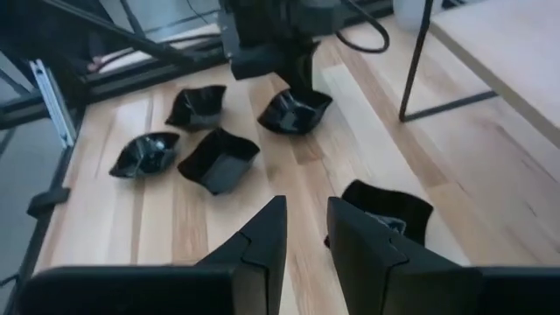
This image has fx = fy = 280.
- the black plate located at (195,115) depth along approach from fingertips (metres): 0.349
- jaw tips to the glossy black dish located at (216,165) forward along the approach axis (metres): 0.272
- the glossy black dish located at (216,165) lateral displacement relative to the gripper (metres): 0.099 to the left
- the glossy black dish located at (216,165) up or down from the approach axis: down
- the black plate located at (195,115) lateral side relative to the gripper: left
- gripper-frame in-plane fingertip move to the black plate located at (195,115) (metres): 0.145 to the left / 0.037 down
